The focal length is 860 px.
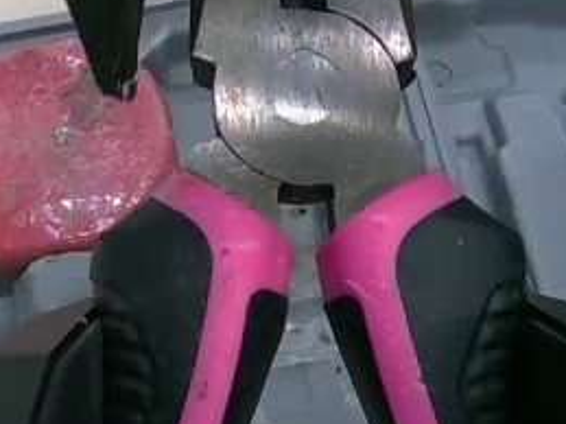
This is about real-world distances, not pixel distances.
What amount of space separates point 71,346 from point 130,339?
11 mm

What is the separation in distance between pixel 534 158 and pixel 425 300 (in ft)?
0.504

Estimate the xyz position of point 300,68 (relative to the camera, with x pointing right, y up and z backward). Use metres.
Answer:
(0.002, 0.017, -0.107)

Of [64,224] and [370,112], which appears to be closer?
[370,112]

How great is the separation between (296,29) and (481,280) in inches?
1.54

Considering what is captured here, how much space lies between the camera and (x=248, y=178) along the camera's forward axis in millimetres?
104

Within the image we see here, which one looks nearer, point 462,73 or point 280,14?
point 280,14

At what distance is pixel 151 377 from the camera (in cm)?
8.7

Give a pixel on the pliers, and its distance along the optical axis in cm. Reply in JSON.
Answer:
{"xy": [296, 114], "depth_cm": 10.6}

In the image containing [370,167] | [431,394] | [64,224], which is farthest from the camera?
[64,224]

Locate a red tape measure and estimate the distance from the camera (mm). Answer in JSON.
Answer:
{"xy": [57, 145], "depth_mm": 220}

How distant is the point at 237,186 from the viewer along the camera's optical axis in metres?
0.103

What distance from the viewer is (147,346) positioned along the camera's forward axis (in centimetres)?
9.1

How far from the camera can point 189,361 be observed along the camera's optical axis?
8.7 cm

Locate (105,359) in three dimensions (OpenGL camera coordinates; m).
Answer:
(-0.019, -0.016, -0.092)

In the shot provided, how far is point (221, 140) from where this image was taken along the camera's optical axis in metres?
0.107

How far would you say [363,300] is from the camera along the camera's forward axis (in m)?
0.091

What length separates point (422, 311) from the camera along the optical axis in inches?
3.50

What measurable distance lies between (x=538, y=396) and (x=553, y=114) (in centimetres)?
16.9
